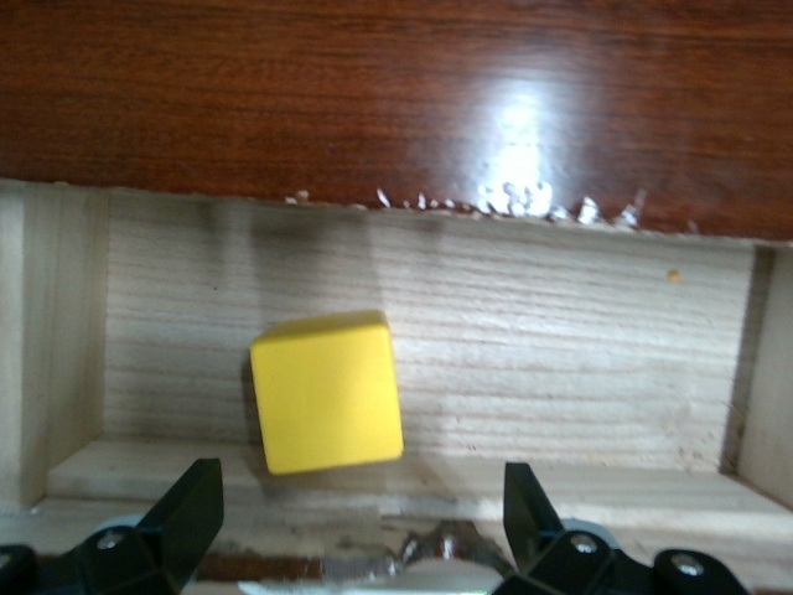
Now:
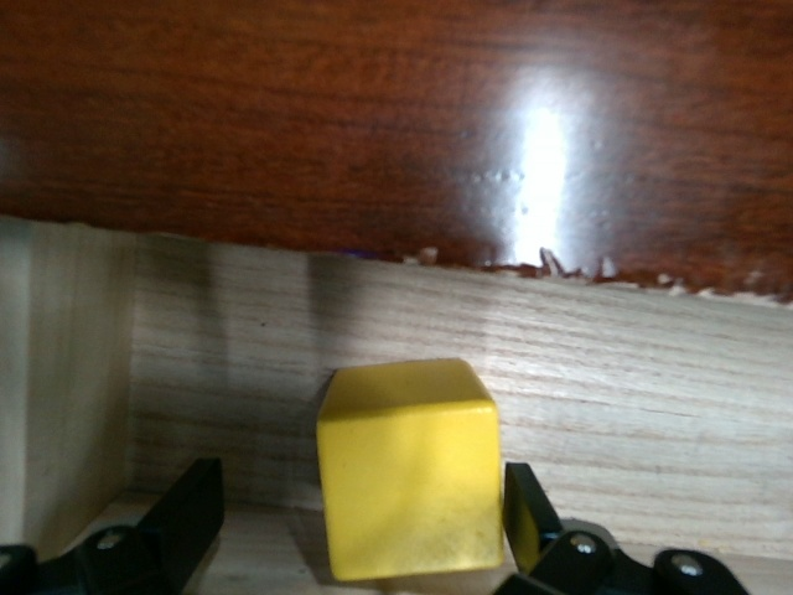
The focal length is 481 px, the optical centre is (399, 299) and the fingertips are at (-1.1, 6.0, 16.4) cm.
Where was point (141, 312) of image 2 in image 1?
[114, 282]
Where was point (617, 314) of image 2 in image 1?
[505, 268]
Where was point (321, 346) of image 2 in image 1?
[264, 304]
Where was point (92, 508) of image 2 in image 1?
[77, 441]
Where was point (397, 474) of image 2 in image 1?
[314, 386]
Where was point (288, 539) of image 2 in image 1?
[240, 460]
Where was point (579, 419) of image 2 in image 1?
[480, 357]
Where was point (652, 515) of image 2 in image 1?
[548, 436]
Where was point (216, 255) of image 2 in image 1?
[173, 232]
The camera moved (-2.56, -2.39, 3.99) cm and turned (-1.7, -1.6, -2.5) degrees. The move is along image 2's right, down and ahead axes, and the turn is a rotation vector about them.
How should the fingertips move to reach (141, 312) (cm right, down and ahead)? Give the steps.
Match in image 1: (114, 282)
Lens distortion: small
Corrected for the turn = (114, 282) rotated by (1.7, 1.6, 2.5) degrees = (133, 256)
Parallax in y = 256 − 312 = -56 px
Pixels from centre = 256 − 299 = -43 px
Depth = (focal length × move down − pixels from centre × move ahead) ÷ parallax = (481 × (-2.39) − (-43) × 3.99) ÷ (-56) = (-1149.59 − (-171.57)) ÷ (-56) = -978.02 ÷ (-56) = 17.5 cm
Right of the camera = (x − centre x) × depth ÷ focal length = (141 − 399) × 17.5 ÷ 481 = -9.4 cm
Down from the camera = (y − centre y) × depth ÷ focal length = (312 − 299) × 17.5 ÷ 481 = 0.5 cm
Offset = (right, down, depth) − fingertips = (-9.4, 0.5, 17.5) − (-1.1, 6.0, 16.4) = (-8.3, -5.5, 1.1) cm
Between the fingers? no
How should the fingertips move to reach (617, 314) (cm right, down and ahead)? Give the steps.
Match in image 1: (505, 268)
Lens distortion: small
Corrected for the turn = (505, 268) rotated by (1.7, 1.6, 2.5) degrees = (521, 258)
Parallax in x = 521 − 617 = -96 px
Pixels from centre = 521 − 399 = 122 px
Depth = (focal length × move right − pixels from centre × move ahead) ÷ parallax = (481 × (-2.56) − 122 × 3.99) ÷ (-96) = (-1231.36 − 486.78) ÷ (-96) = -1718.14 ÷ (-96) = 17.9 cm
Right of the camera = (x − centre x) × depth ÷ focal length = (617 − 399) × 17.9 ÷ 481 = 8.1 cm
Down from the camera = (y − centre y) × depth ÷ focal length = (314 − 299) × 17.9 ÷ 481 = 0.6 cm
Offset = (right, down, depth) − fingertips = (8.1, 0.6, 17.9) − (-1.1, 6.0, 16.4) = (9.2, -5.4, 1.5) cm
Between the fingers? no
